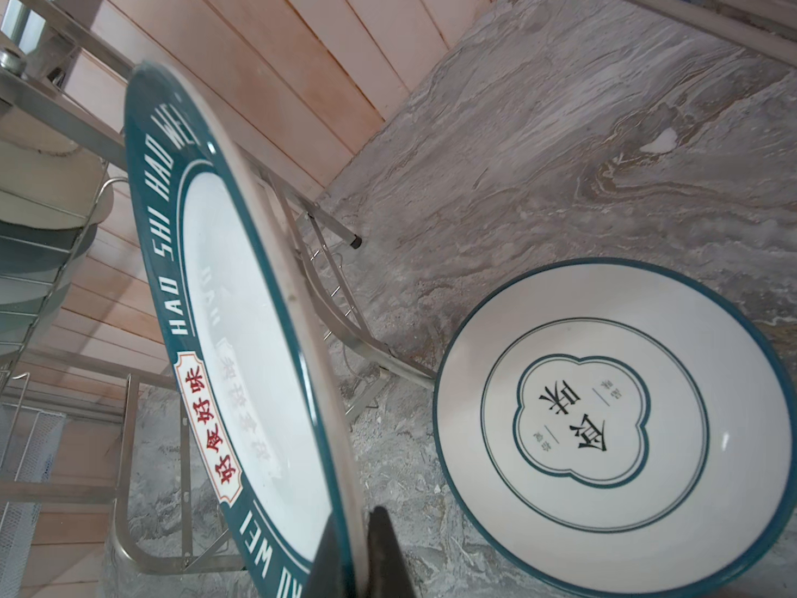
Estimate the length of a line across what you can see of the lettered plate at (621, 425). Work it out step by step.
Real span ~ 18.9 cm
Edges: (555, 584), (684, 277)
Span in the image = sqrt((684 - 555)**2 + (584 - 277)**2) = 333 px
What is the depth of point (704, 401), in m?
0.204
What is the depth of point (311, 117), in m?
0.537
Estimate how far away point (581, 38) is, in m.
0.353
